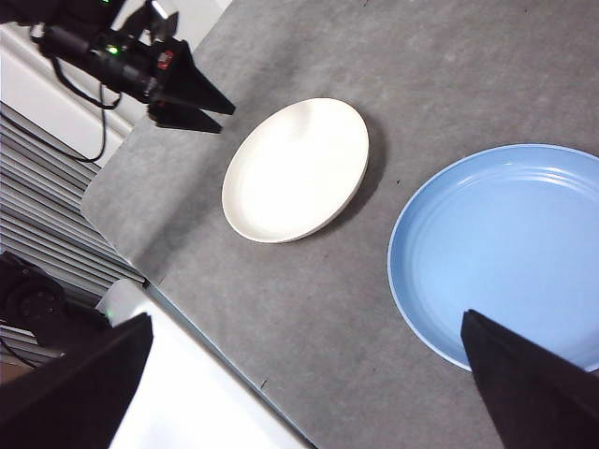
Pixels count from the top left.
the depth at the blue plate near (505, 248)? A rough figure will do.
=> 35 centimeters
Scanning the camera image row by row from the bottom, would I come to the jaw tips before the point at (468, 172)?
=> yes
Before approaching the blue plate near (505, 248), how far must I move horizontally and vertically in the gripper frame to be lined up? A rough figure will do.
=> right: 17 centimeters / down: 8 centimeters
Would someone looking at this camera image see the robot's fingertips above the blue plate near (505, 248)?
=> no
